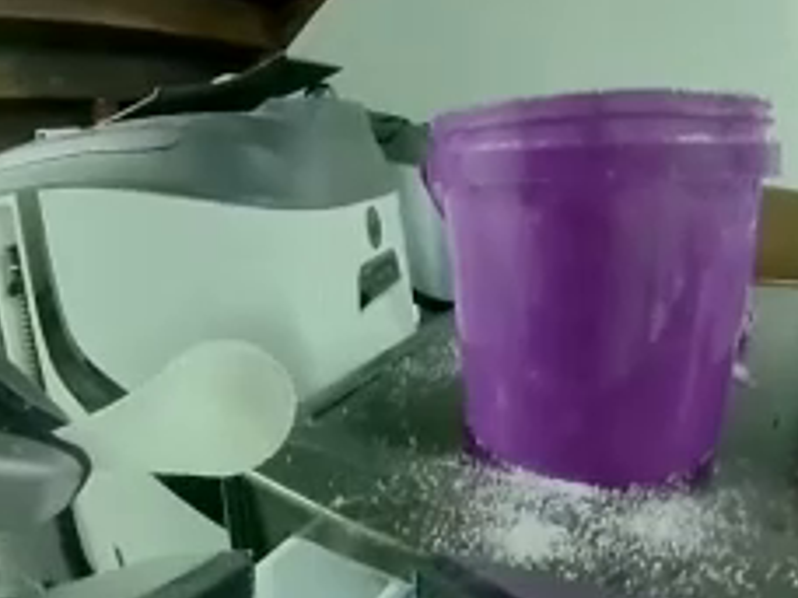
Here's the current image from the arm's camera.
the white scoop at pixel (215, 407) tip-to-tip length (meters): 0.059
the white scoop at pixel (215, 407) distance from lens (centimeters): 16.7
